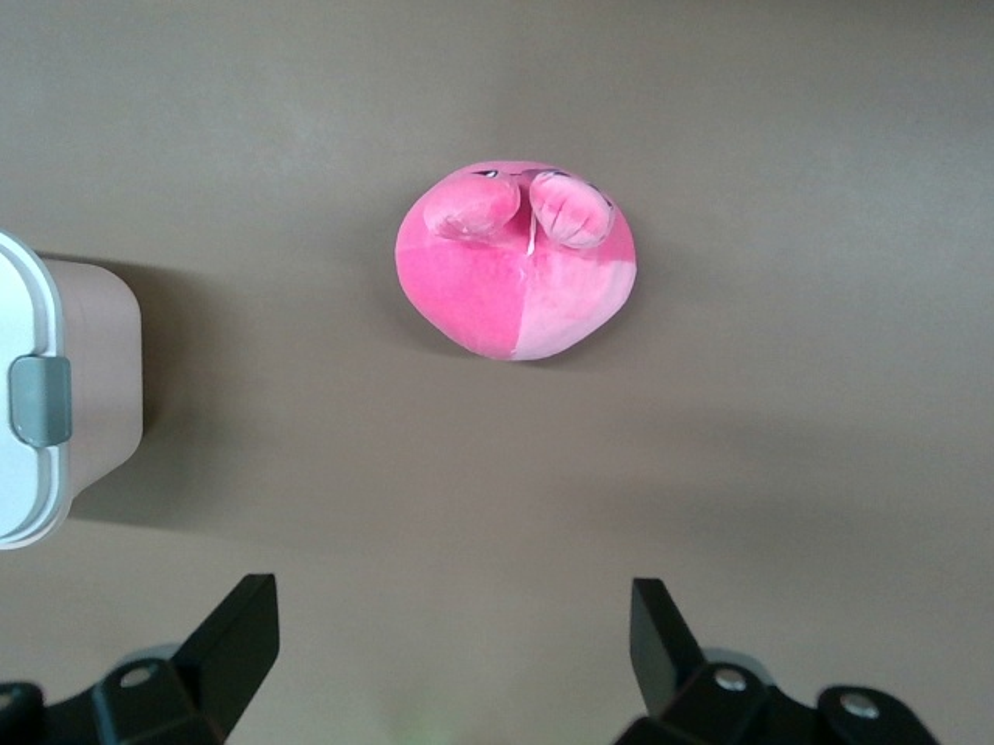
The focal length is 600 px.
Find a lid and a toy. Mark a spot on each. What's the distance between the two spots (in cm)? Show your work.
Lid: pixel (36, 387), depth ≈ 40.6 cm
Toy: pixel (516, 255), depth ≈ 39.0 cm
Gap across the image ≈ 33.8 cm
Depth gap = 40.6 - 39.0 = 1.6 cm
Total distance = sqrt(gap across the image^2 + depth gap^2) = sqrt(33.8^2 + 1.6^2) = 33.8 cm
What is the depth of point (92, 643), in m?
0.646
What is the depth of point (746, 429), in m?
0.561
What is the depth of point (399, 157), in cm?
53.0
